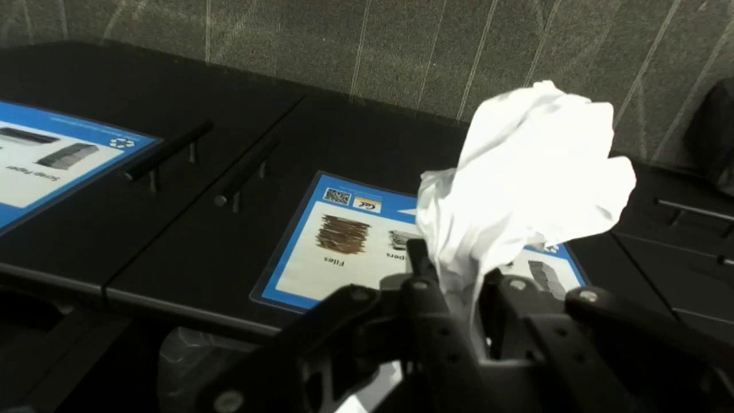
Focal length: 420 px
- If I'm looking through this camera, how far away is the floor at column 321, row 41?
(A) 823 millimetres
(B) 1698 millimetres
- (A)
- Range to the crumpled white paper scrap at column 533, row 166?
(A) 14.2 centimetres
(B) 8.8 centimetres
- (A)
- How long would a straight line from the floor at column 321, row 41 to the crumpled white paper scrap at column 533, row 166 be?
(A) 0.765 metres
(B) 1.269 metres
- (A)
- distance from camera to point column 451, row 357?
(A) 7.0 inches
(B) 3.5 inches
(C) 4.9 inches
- (B)
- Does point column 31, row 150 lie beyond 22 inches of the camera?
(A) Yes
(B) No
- (B)
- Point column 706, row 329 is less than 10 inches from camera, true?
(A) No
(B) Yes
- (A)
